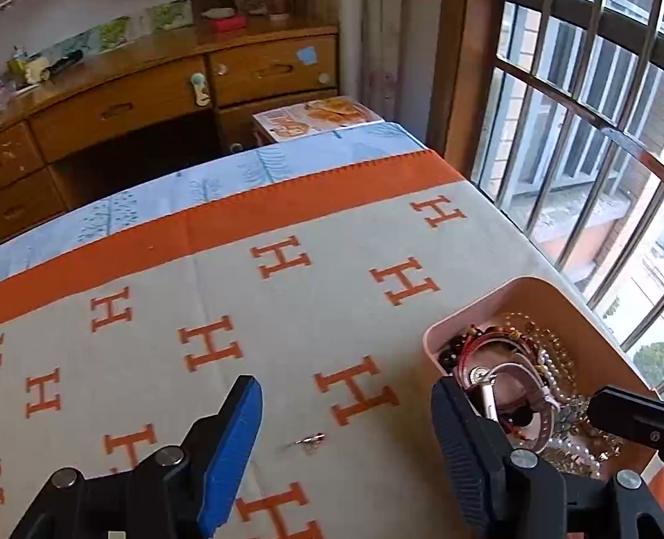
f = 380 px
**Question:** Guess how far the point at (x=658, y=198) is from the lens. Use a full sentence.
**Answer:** Along the camera's viewing axis, the point at (x=658, y=198) is 16.9in out.

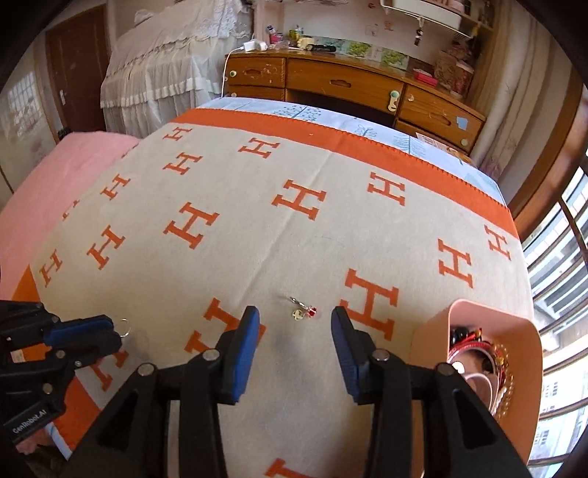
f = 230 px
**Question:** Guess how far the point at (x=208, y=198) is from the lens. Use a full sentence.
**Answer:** Along the camera's viewing axis, the point at (x=208, y=198) is 8.6in out.

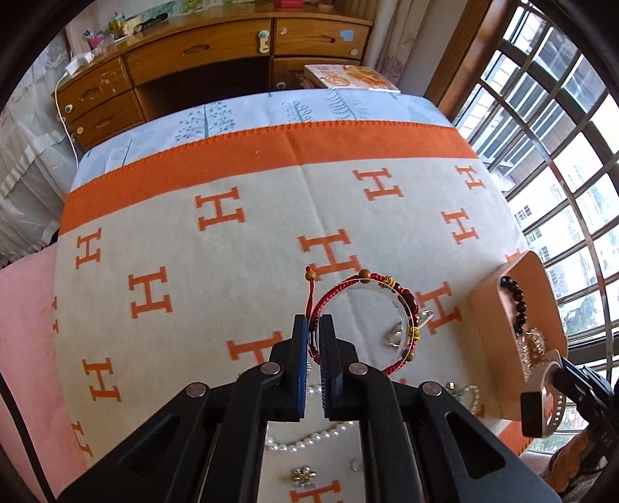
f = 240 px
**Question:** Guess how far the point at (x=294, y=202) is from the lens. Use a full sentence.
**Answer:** Along the camera's viewing axis, the point at (x=294, y=202) is 9.3in out.

